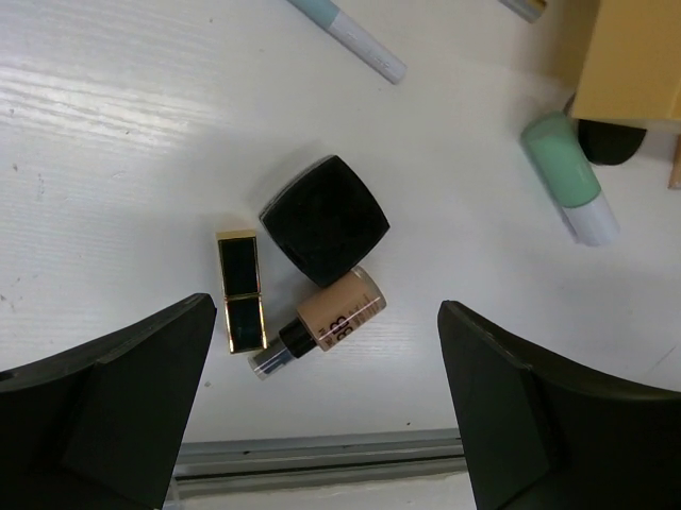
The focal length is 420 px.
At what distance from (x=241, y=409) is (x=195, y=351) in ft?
0.589

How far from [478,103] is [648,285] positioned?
268 millimetres

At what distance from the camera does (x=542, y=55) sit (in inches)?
12.06

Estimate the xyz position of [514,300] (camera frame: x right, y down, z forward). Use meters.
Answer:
(0.148, 0.035, 0.354)

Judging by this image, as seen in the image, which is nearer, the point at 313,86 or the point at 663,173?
the point at 313,86

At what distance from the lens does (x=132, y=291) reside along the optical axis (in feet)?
0.829

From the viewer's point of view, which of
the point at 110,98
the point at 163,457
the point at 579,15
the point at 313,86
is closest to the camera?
the point at 163,457

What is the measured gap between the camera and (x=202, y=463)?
0.304m

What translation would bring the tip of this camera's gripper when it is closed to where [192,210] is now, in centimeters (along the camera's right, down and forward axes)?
(-8.4, -4.6, 10.3)

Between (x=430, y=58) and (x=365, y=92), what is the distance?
0.052 m

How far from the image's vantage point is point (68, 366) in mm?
82

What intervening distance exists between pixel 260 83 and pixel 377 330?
0.620 ft

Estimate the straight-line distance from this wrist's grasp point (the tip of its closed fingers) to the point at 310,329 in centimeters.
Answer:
11.8

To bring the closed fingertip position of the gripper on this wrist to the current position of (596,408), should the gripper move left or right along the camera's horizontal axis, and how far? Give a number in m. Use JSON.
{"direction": "right", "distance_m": 0.042}

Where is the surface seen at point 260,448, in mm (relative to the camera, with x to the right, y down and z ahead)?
(-60, 142, 311)

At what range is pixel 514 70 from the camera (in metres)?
0.302

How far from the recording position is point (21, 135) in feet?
0.711

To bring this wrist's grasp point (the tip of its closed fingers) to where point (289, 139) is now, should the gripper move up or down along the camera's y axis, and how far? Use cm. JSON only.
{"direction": "up", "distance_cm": 9.1}

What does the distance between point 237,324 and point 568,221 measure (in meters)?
0.283

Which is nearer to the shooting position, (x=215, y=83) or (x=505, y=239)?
(x=215, y=83)

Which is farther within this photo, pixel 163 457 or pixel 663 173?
pixel 663 173

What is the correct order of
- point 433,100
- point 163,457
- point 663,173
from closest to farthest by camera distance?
point 163,457 → point 433,100 → point 663,173

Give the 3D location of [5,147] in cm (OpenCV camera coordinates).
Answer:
(-17.5, -5.8, 21.6)

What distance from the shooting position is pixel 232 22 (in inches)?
9.29

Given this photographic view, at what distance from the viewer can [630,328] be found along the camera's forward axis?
16.24 inches

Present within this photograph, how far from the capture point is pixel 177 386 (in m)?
0.120
